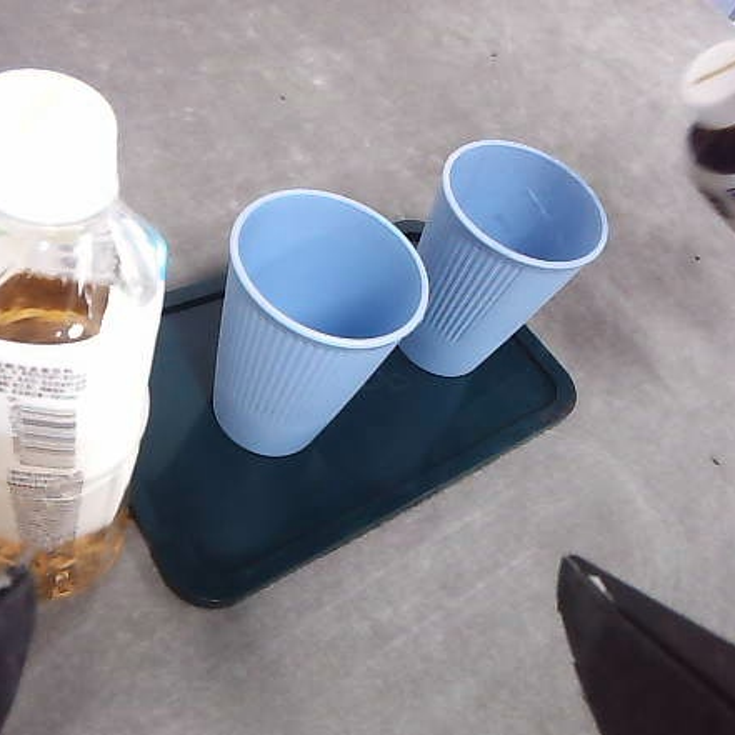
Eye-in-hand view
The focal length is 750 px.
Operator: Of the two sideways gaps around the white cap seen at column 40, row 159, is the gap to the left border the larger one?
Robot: No.
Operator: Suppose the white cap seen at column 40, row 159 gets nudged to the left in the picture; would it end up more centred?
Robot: No.
